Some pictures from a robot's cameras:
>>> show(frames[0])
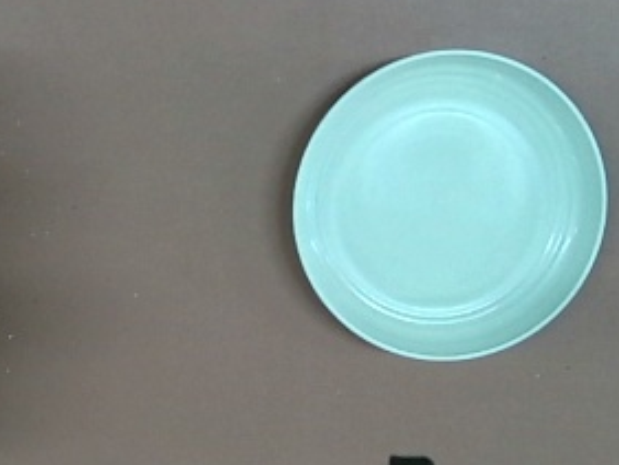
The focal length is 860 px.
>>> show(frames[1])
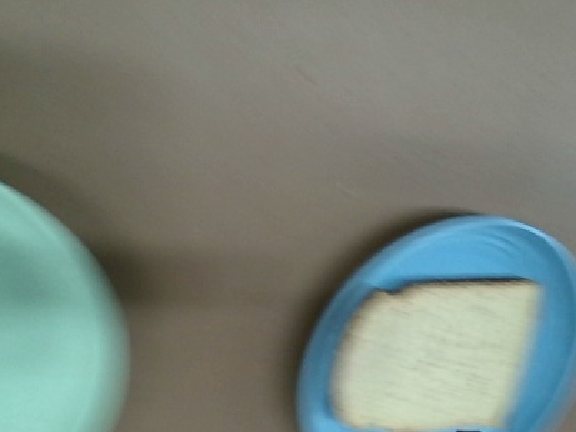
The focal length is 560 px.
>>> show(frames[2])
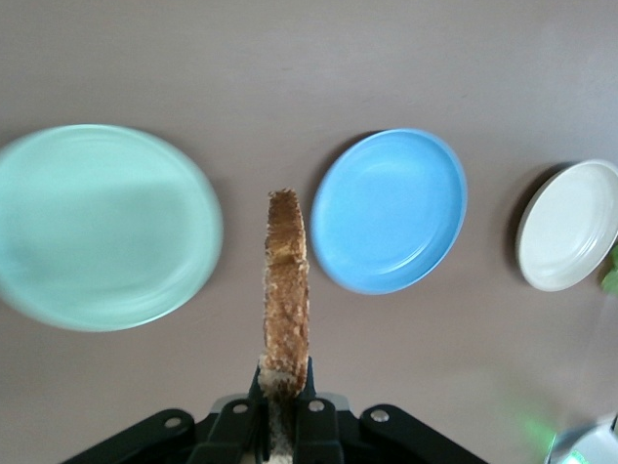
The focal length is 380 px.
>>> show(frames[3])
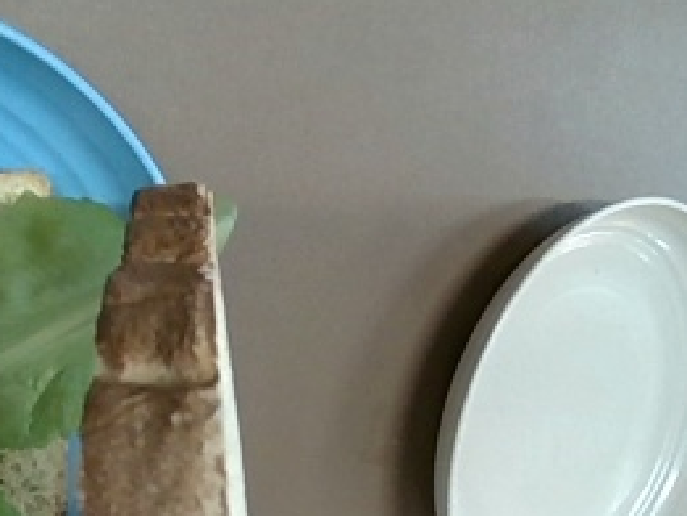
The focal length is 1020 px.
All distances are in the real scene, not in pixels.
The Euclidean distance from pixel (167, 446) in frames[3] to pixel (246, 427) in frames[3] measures 8.9 inches.
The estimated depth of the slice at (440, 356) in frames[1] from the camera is 13.4 inches.
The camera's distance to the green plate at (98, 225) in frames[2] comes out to 14.2 inches.
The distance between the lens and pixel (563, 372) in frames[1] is 14.7 inches.
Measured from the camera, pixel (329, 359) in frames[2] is 20.2 inches away.
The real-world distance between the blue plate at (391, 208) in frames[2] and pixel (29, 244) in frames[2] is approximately 14.8 inches.
